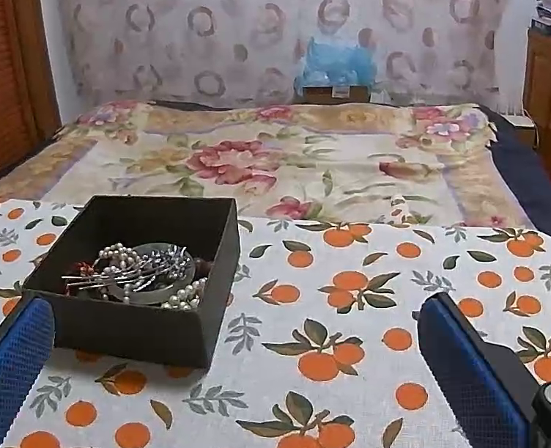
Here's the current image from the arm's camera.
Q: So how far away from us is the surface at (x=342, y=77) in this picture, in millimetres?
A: 1997 millimetres
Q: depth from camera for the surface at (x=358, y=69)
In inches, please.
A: 78.4 inches
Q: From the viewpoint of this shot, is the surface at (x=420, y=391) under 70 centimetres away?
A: yes
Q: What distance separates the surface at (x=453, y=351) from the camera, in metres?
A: 0.093 metres
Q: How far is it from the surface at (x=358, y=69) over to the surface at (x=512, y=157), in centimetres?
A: 102.7 centimetres
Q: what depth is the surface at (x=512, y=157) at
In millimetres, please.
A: 1164 millimetres
